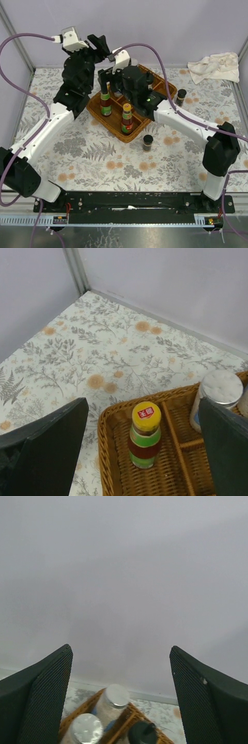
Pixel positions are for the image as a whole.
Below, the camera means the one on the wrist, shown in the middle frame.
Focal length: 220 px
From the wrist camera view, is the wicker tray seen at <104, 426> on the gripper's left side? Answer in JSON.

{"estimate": true}

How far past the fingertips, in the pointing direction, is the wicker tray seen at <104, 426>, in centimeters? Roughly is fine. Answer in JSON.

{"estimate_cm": 10}

